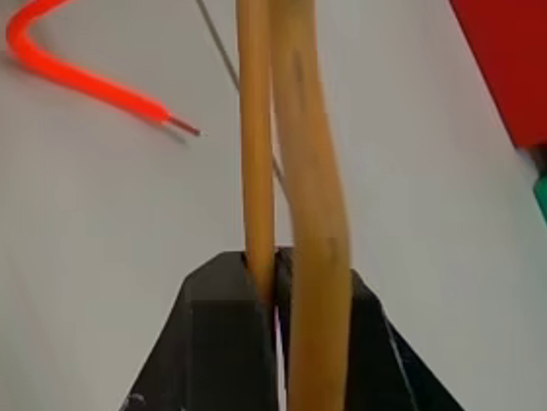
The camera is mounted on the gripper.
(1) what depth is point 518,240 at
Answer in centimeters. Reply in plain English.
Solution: In this image, the depth of point 518,240 is roughly 41.4 cm.
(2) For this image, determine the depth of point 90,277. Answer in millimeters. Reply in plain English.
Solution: Point 90,277 appears at a camera distance of 185 mm.
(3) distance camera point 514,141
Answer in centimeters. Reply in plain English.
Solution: Point 514,141 lies at roughly 44.4 cm from the camera.
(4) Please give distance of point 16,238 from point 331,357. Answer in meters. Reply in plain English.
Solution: Taking depth into account, point 16,238 and point 331,357 are 0.126 m apart.
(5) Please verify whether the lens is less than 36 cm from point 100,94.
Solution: yes
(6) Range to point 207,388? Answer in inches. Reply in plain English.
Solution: Along the camera's viewing axis, point 207,388 is 2.5 in out.
